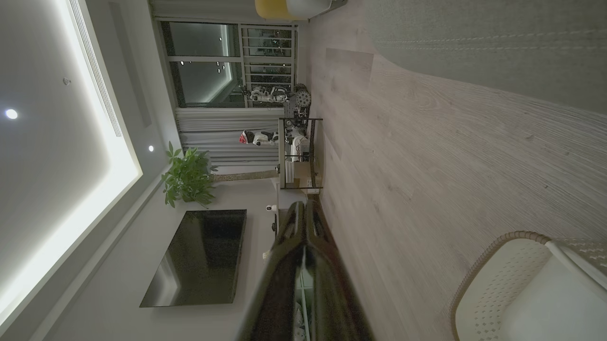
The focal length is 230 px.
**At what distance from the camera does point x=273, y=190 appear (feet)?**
10.3 ft

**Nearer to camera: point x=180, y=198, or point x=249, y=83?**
Point x=180, y=198

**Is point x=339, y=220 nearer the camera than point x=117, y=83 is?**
Yes

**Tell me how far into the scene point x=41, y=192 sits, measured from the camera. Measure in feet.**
7.1 ft

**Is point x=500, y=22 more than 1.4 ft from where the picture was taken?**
No

